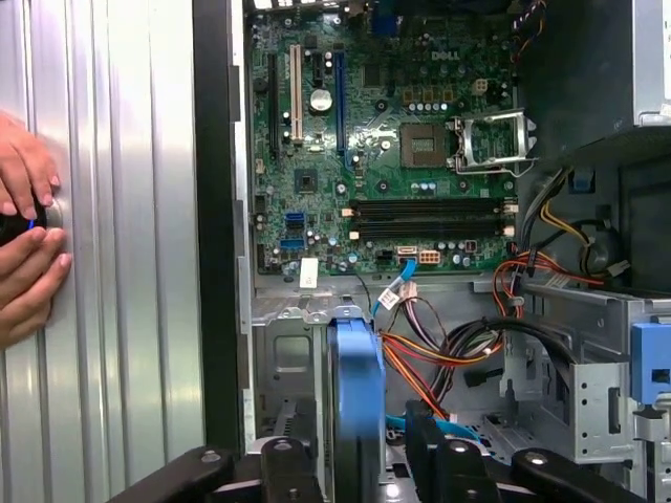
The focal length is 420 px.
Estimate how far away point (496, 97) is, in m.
0.39
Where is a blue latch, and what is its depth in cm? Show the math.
Position in the image: (649, 362)
Endpoints: (650, 322), (650, 403)
Size in pixels = 403 - 322 = 81 px
True size ~ 4.8 cm
Depth = focal length * true size / size in pixels = 420 * 4.8 / 81 = 24.9 cm
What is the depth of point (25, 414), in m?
0.40
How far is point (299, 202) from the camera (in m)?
0.38
